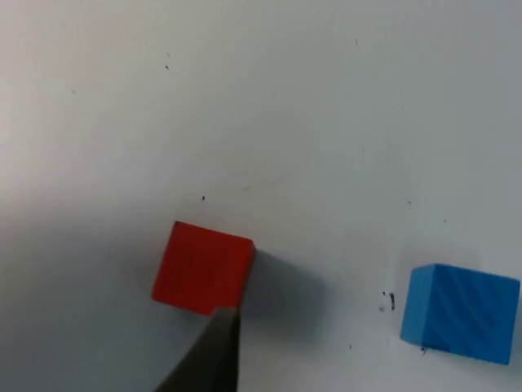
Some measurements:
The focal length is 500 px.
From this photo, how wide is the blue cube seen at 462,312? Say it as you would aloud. three inches
